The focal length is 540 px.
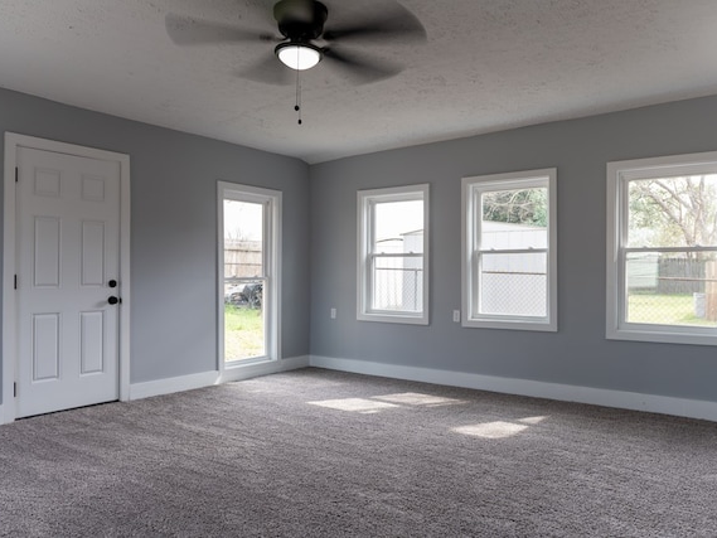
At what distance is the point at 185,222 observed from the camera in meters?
5.34

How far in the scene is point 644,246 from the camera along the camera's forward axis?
450 cm

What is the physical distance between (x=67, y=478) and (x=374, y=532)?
5.90ft

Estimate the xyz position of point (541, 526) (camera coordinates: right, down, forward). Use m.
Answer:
(0.83, 1.16, 2.44)

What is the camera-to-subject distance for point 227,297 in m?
5.81

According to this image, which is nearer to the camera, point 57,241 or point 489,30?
point 489,30

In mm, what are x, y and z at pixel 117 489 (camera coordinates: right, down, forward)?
(-1263, 1159, 2863)

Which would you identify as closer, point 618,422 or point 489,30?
point 489,30

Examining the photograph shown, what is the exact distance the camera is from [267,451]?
137 inches

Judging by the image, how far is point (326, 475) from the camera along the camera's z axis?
306 cm

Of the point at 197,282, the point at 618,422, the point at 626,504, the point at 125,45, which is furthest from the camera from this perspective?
the point at 197,282

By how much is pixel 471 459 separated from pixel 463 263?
2.44 metres

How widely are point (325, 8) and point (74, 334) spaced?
11.0 ft

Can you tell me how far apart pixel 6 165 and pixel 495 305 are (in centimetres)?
432

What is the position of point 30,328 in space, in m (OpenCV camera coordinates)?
(-2.54, 0.46, 4.24)

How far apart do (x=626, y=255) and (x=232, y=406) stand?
11.8 feet

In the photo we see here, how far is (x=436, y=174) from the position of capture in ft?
18.5

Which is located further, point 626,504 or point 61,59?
point 61,59

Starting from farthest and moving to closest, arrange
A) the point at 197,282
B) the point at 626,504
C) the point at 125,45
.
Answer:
the point at 197,282 → the point at 125,45 → the point at 626,504

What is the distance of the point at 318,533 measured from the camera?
2.38m

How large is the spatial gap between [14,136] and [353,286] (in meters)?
3.54

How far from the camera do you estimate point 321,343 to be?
21.6 feet

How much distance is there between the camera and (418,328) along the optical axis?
5.75 metres
